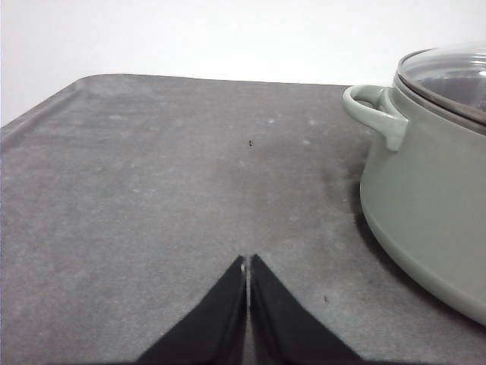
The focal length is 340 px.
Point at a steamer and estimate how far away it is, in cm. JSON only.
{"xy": [425, 206], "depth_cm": 22.7}
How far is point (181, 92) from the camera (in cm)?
65.0
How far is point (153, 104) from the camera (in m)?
0.589
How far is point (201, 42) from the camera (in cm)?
69.1
